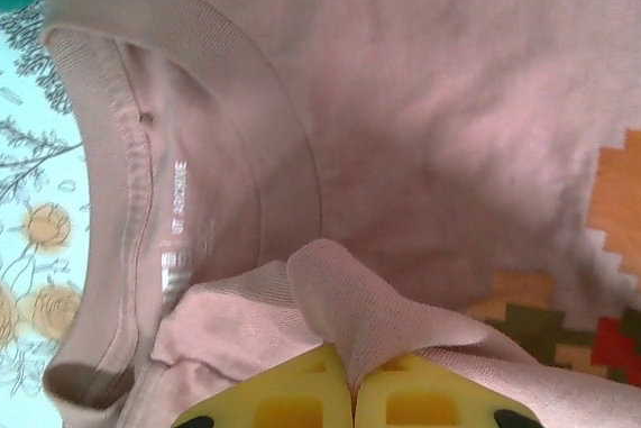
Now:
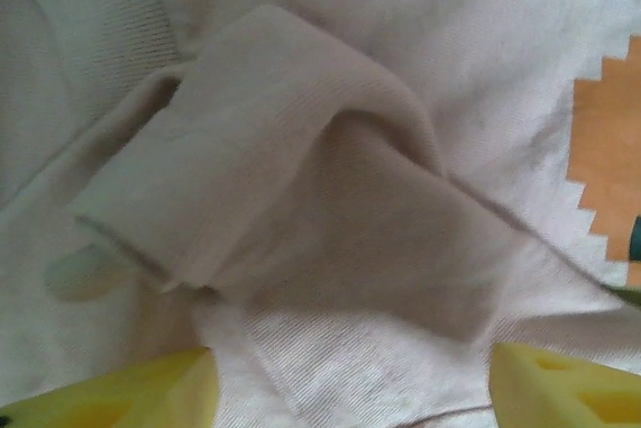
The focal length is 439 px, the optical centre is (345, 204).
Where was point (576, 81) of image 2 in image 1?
[600, 149]
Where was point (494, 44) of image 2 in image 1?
[524, 126]
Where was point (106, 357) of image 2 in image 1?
hidden
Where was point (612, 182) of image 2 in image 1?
[632, 228]
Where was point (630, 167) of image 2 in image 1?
out of view
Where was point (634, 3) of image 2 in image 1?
out of view
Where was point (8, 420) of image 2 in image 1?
on the gripper
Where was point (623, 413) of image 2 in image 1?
on the gripper
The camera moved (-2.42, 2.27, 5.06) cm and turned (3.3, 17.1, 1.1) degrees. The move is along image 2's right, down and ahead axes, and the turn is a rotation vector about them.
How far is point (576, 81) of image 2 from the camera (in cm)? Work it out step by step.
In image 1: (600, 149)
Lens distortion: small
With the camera's turn undone = (600, 149) rotated by (-3.3, -17.1, -1.1) degrees = (445, 176)
Disparity in x = 445 - 576 = -131 px
Pixels from centre = 445 - 345 = 100 px
Depth = (focal length * move right - pixels from centre * move ahead) / disparity = (439 * (-2.42) - 100 * 5.06) / (-131) = (-1062.38 - 506) / (-131) = -1568.38 / (-131) = 12.0 cm
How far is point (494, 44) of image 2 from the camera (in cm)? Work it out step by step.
In image 1: (524, 126)
Lens distortion: small
With the camera's turn undone = (524, 126) rotated by (-3.3, -17.1, -1.1) degrees = (382, 155)
Disparity in x = 382 - 494 = -112 px
Pixels from centre = 382 - 345 = 37 px
Depth = (focal length * move right - pixels from centre * move ahead) / disparity = (439 * (-2.42) - 37 * 5.06) / (-112) = (-1062.38 - 187.22) / (-112) = -1249.6 / (-112) = 11.2 cm
